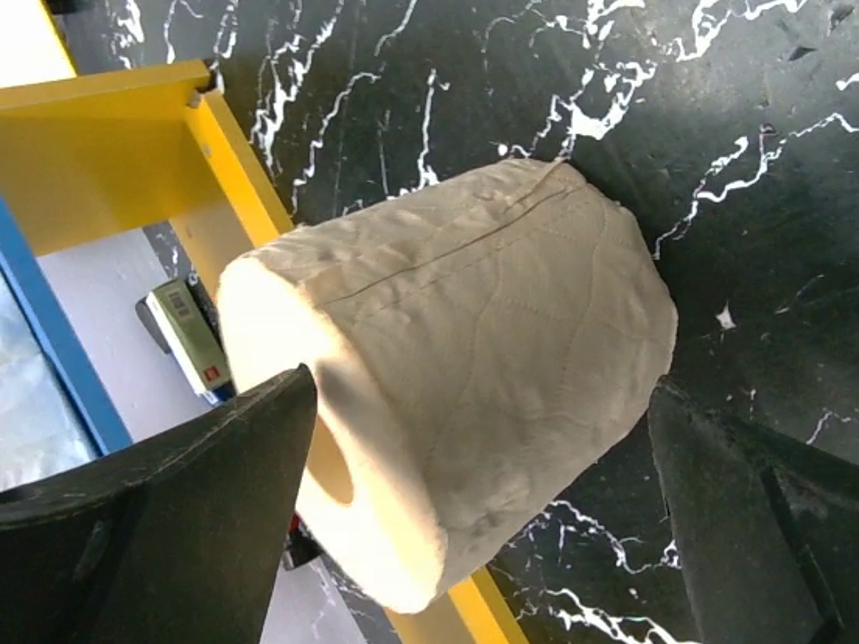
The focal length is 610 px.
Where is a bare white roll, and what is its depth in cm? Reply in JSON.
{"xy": [483, 322], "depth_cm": 14.9}
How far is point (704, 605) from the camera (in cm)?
11.1
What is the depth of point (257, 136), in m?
0.367
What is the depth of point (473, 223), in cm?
16.8
